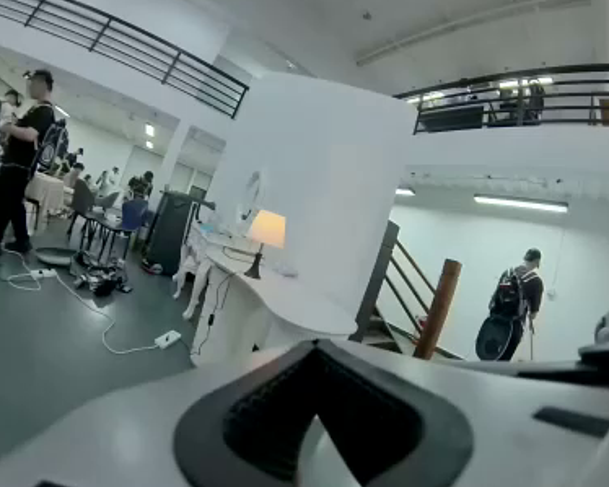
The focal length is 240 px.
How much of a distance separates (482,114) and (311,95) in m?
2.132

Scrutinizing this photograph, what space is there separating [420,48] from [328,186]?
5097 mm

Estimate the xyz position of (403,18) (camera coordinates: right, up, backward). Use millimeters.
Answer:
(1988, 4495, -3609)

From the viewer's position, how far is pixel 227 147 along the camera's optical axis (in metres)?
4.216

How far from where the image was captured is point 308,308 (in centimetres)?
106.3

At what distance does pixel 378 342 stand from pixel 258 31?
6.067m

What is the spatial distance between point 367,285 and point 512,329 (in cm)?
179.4

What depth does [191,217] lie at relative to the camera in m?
2.951

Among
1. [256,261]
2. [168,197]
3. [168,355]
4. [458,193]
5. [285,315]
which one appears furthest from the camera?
[458,193]

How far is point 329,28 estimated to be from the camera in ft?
14.760

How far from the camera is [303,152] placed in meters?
2.130

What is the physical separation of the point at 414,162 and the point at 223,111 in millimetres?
3832

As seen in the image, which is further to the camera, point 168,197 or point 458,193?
point 458,193

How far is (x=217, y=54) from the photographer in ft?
13.538

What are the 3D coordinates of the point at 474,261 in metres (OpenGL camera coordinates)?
(2.293, -0.273, -2.944)

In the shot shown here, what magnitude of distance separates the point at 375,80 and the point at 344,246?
635.6 centimetres

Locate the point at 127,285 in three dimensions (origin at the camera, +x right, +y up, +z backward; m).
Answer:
(-1.749, -0.444, -2.150)

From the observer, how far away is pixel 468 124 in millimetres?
2549

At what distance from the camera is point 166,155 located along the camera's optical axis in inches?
158.03

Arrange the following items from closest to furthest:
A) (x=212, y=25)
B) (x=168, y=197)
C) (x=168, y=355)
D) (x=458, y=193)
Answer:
1. (x=168, y=355)
2. (x=168, y=197)
3. (x=458, y=193)
4. (x=212, y=25)

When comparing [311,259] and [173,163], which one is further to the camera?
[173,163]

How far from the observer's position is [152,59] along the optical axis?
343.1cm
